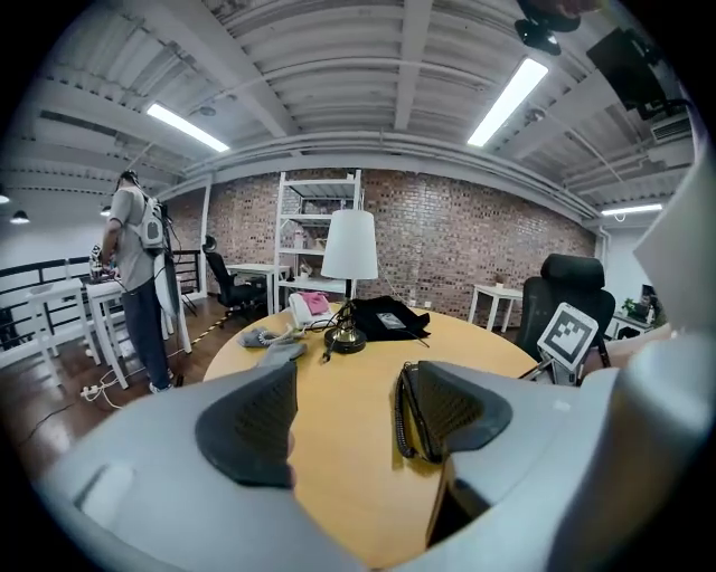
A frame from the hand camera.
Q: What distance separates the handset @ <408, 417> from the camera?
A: 24.9 centimeters
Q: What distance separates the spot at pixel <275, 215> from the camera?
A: 248.7 centimeters
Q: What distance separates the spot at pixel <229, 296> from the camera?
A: 179.6 centimeters
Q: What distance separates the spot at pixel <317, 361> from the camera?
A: 40.0 centimeters
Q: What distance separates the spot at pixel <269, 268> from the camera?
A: 217.4 centimeters
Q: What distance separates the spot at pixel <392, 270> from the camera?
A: 242.0 centimeters
